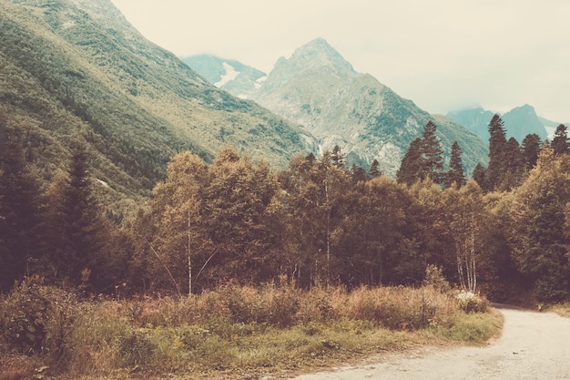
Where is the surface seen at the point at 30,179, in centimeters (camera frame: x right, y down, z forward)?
(-3063, -132, 4431)

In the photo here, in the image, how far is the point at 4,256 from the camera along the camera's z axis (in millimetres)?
40656

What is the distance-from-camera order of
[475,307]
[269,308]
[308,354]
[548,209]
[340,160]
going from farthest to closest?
[340,160] → [548,209] → [475,307] → [269,308] → [308,354]

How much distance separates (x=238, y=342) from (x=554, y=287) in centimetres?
3823

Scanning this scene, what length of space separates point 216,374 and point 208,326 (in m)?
2.88

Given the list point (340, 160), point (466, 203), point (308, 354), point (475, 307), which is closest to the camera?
point (308, 354)

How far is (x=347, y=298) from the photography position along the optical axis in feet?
51.1

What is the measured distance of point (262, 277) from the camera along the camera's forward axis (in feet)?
127

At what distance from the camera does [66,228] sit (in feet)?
145

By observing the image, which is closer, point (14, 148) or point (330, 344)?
point (330, 344)

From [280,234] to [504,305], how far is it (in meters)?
26.8

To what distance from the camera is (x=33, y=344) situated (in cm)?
852

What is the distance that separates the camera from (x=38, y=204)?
4491 cm

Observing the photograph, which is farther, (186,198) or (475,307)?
(186,198)

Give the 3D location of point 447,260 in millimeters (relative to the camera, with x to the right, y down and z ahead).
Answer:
(21826, 9415, 49438)

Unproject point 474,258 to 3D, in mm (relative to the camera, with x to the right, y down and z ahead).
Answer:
(23641, 8504, 45844)

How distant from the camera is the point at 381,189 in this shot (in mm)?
47562

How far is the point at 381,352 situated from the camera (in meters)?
11.8

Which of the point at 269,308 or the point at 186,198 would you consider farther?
the point at 186,198

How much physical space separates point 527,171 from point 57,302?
268 ft

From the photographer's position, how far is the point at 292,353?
10359mm

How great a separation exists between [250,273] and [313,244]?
29.6 feet

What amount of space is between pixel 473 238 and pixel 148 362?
4441cm
